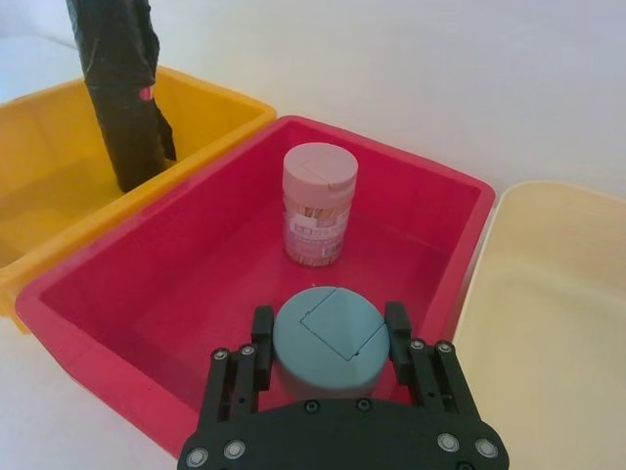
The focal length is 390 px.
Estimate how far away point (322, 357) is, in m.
0.15
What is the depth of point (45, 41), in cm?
57.0
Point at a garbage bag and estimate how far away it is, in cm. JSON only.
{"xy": [115, 38], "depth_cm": 24.8}
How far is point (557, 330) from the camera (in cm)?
27.2
